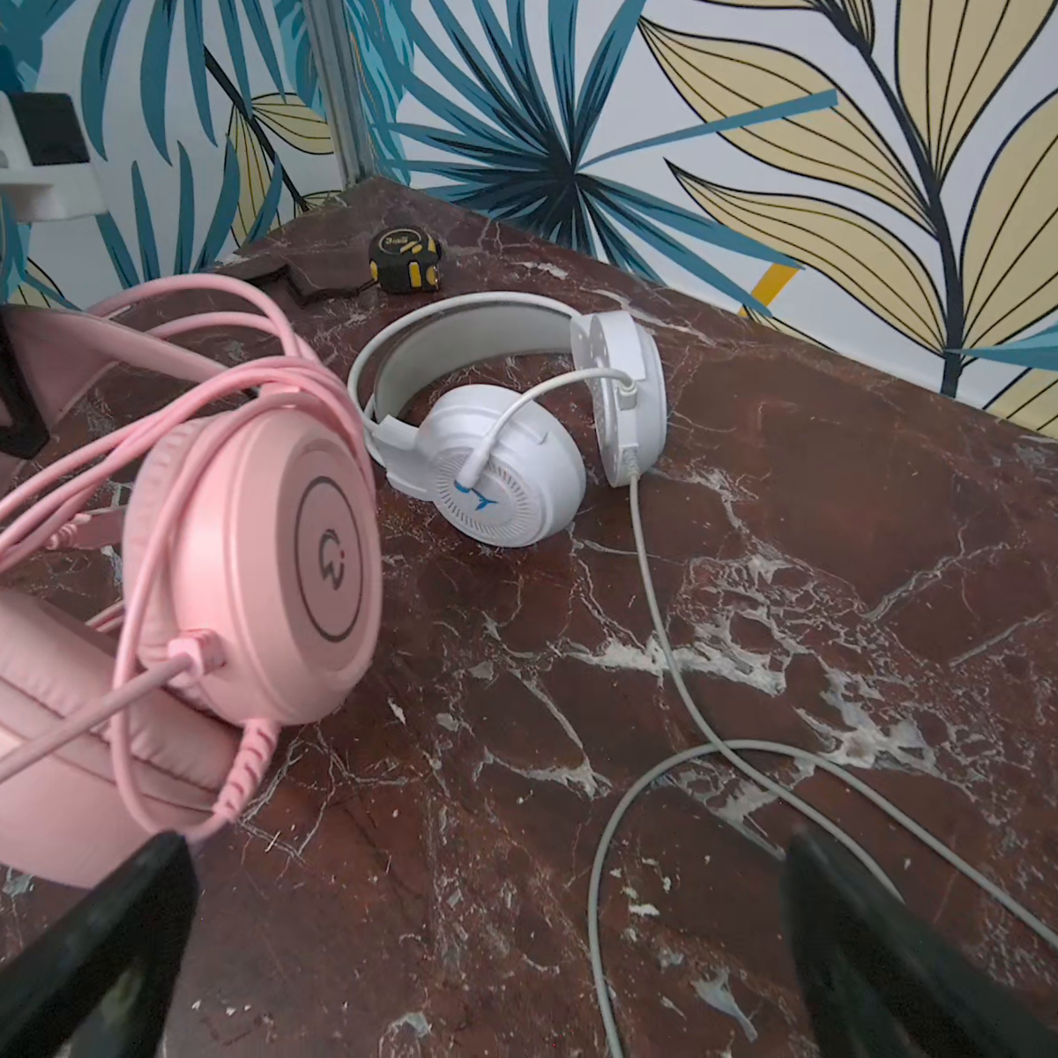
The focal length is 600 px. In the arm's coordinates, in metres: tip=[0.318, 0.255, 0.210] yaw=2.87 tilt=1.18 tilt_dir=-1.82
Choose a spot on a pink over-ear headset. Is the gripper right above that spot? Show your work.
Pink over-ear headset: at (246, 531)
Spot straight below the gripper: (496, 986)
Offset right in the image ≈ -0.067 m
Offset up in the image ≈ 0.085 m
Image right, in the arm's axes = (cos(yaw), sin(yaw)) = (cos(2.87), sin(2.87)) = (-0.963, 0.268)
Image up, in the arm's axes = (-sin(yaw), cos(yaw)) = (-0.268, -0.963)
Move = offset right * image right + offset up * image up = -0.067 * (-0.963, 0.268) + 0.085 * (-0.268, -0.963) = (0.042, -0.100) m
New position = tip + move = (0.318, 0.255) + (0.042, -0.100) = (0.360, 0.155) m
Length of the move = sqrt(0.042^2 + (-0.100)^2) = 0.108 m
Lined up (within 0.02 m)? 0.108 >= 0.02, so no
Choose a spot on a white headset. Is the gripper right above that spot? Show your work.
White headset: at (488, 460)
Spot straight below the gripper: (496, 986)
Offset right in the image ≈ 0.002 m
Offset up in the image ≈ 0.187 m
Image right, in the arm's axes = (cos(yaw), sin(yaw)) = (cos(2.87), sin(2.87)) = (-0.963, 0.268)
Image up, in the arm's axes = (-sin(yaw), cos(yaw)) = (-0.268, -0.963)
Move = offset right * image right + offset up * image up = 0.002 * (-0.963, 0.268) + 0.187 * (-0.268, -0.963) = (-0.052, -0.180) m
New position = tip + move = (0.318, 0.255) + (-0.052, -0.180) = (0.266, 0.075) m
Length of the move = sqrt((-0.052)^2 + (-0.180)^2) = 0.187 m
Lined up (within 0.02 m)? 0.187 >= 0.02, so no
